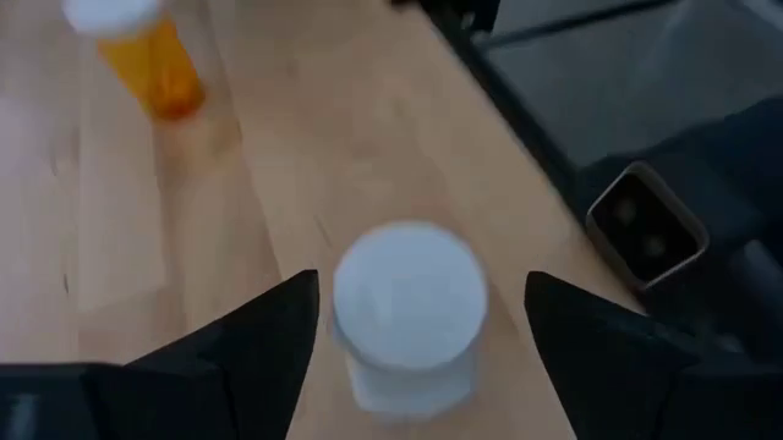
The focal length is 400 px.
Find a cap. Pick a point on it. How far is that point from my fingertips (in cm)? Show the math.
Where the fingertips would meet: at (430, 292), depth ≈ 11.0 cm
Cap: at (102, 18), depth ≈ 19.7 cm
Forward = object depth - fingertip depth = 19.7 - 11.0 = 8.7 cm
Right of the fingertips ≈ -15.7 cm
Down from the fingertips ≈ -12.2 cm
Straight-line distance = √(forward² + right² + down²) = √(8.7² + (-15.7)² + (-12.2)²) = 21.7 cm
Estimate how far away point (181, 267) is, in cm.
19.5
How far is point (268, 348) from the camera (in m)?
0.071
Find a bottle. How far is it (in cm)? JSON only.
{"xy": [129, 25], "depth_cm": 19.6}
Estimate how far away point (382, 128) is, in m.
0.241
